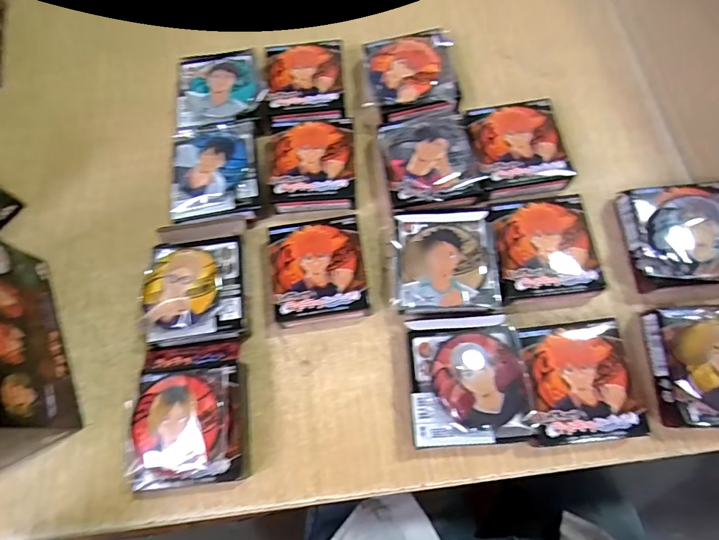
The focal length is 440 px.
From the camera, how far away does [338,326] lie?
0.310 meters

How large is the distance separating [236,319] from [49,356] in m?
0.124

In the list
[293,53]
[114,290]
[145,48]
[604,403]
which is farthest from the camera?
[145,48]

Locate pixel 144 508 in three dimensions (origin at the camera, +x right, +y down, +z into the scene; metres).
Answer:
(-0.135, 0.150, 0.274)

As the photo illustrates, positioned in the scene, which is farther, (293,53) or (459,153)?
(293,53)

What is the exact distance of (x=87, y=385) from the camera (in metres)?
0.302

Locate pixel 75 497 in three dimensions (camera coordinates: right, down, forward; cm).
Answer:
(-18.2, 14.5, 27.9)

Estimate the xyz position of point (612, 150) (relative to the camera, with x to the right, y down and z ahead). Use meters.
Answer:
(0.198, -0.093, 0.341)

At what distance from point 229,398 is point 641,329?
0.269 m

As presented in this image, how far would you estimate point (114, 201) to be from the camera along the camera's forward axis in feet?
1.177

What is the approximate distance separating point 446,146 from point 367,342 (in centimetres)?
15.0

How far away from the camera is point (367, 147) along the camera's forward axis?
1.165 feet

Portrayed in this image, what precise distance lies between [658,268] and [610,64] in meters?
0.190

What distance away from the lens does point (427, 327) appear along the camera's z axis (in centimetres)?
27.8

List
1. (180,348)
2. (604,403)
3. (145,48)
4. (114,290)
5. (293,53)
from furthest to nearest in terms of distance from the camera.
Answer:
(145,48) → (293,53) → (114,290) → (180,348) → (604,403)

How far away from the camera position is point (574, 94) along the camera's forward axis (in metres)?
0.359

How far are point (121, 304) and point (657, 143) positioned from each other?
42.8 cm

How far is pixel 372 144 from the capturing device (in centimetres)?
35.5

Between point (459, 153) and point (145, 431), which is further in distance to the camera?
point (459, 153)

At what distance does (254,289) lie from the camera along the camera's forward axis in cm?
31.8

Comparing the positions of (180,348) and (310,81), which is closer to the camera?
(180,348)

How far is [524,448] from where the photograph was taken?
27.0cm

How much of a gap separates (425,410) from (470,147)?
18.8cm
